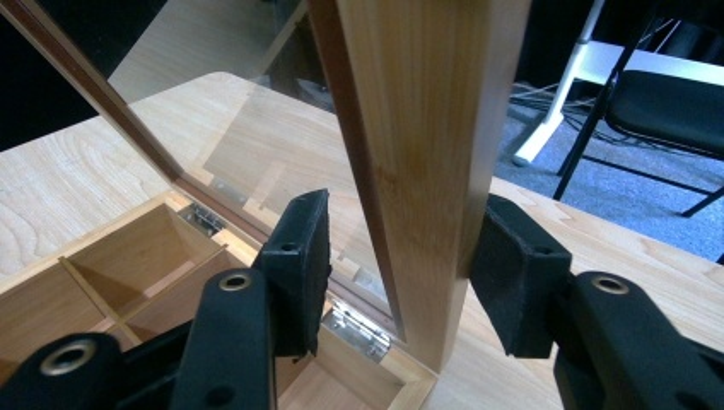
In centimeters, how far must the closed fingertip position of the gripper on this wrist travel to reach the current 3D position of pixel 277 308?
4.9

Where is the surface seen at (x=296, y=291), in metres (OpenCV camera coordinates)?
(-0.013, 0.017, 0.073)

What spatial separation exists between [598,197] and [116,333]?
4.953 feet

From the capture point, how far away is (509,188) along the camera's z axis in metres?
0.408

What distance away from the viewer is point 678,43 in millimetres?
1462

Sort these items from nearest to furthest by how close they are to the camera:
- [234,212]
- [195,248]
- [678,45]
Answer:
[234,212]
[195,248]
[678,45]

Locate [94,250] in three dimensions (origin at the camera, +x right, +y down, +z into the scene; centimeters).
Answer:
(-17.4, 3.0, 24.0)

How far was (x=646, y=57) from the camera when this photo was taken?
52.16 inches

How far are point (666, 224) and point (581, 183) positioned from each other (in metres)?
0.290

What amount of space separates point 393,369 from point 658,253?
0.307 m

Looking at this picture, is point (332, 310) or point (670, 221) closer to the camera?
point (332, 310)

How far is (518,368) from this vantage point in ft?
0.850

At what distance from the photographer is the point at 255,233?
0.245 meters

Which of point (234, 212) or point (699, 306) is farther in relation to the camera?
point (699, 306)

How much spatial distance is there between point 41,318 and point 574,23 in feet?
6.737

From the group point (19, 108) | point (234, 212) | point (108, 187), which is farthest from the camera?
point (19, 108)

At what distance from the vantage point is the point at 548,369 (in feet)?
0.847

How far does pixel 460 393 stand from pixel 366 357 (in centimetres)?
9.5

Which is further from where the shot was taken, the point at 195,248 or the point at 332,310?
the point at 195,248

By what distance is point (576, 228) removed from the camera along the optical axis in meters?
0.365

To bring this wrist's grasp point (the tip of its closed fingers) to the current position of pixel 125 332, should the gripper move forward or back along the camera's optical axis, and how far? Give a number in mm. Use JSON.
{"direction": "forward", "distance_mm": 80}

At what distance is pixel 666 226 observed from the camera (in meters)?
1.235

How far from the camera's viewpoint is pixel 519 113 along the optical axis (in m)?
1.805

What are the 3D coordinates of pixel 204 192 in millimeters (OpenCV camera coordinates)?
(-117, -9, 275)

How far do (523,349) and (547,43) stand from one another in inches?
81.99

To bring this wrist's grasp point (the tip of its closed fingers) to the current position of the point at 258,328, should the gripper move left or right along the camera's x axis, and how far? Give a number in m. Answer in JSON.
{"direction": "left", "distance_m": 0.025}

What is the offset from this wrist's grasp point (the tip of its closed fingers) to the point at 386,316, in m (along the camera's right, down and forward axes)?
(0.005, 0.054, 0.088)
